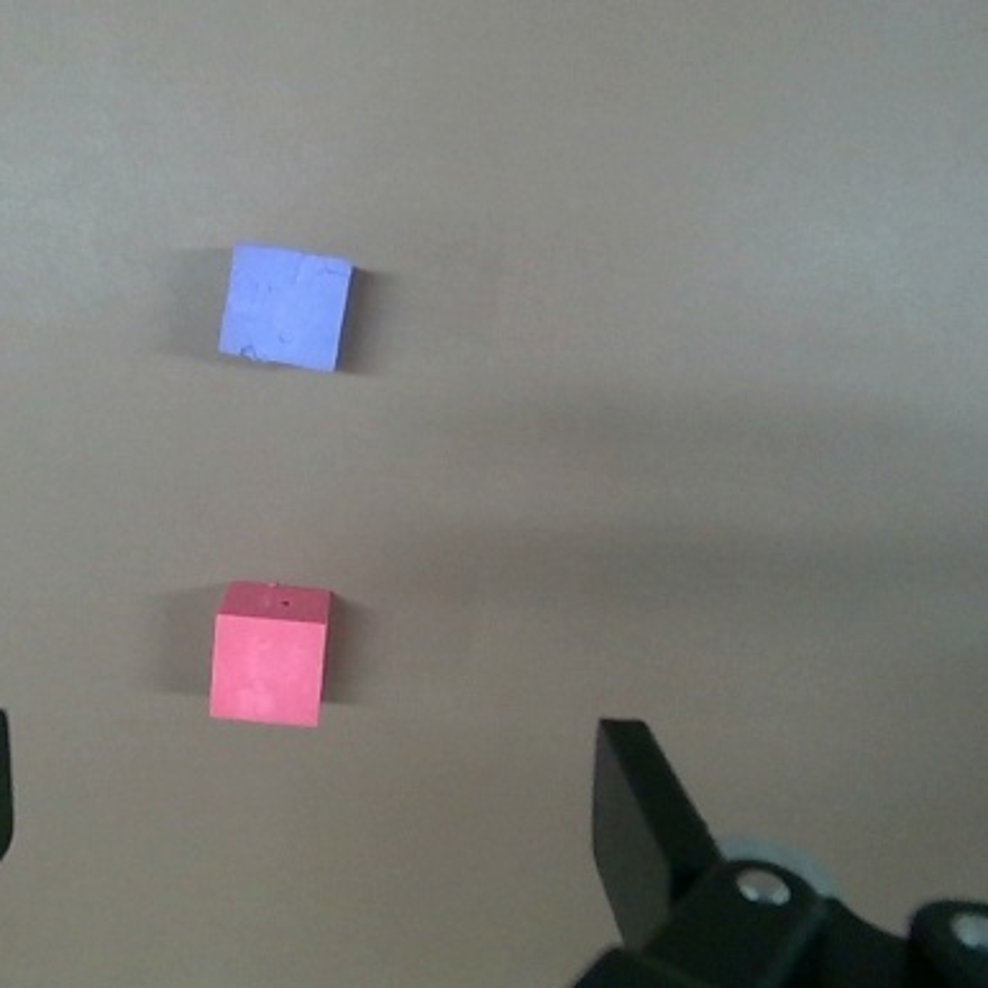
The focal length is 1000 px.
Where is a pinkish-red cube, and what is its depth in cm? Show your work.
Position in the image: (270, 653)
Edge pixels: (262, 724), (276, 584)
Span in pixels = √((276 − 262)² + (724 − 584)²) = 141 px
Actual span ≈ 7.8 cm
Depth = focal length × actual span ÷ span in pixels = 1000 × 7.8 ÷ 141 = 55.3 cm
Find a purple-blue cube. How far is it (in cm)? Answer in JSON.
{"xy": [287, 303], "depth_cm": 51.6}
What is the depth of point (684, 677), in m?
0.60
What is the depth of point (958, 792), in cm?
61.1
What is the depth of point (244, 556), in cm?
58.9
